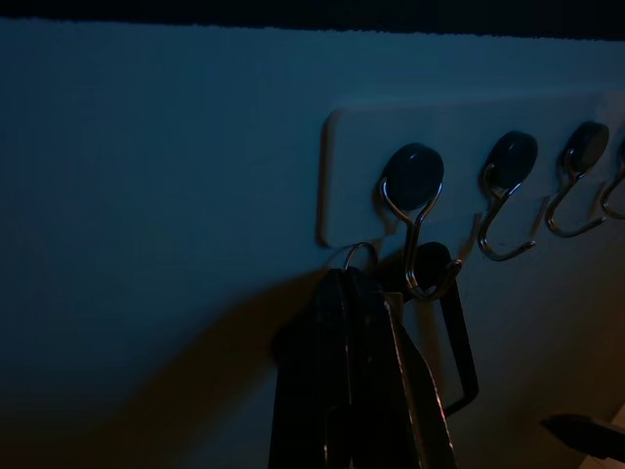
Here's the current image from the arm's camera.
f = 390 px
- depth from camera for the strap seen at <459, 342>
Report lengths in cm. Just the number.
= 15.8
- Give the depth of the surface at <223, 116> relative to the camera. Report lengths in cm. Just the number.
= 8.4
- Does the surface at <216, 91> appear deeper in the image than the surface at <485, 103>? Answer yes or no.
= no
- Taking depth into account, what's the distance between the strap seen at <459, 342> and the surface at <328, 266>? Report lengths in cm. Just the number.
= 7.6
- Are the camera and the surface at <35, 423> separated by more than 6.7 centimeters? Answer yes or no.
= yes
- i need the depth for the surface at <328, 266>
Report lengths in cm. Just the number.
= 11.8
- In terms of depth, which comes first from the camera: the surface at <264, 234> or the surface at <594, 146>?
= surface at <264, 234>
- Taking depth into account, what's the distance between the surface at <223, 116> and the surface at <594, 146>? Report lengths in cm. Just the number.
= 13.9
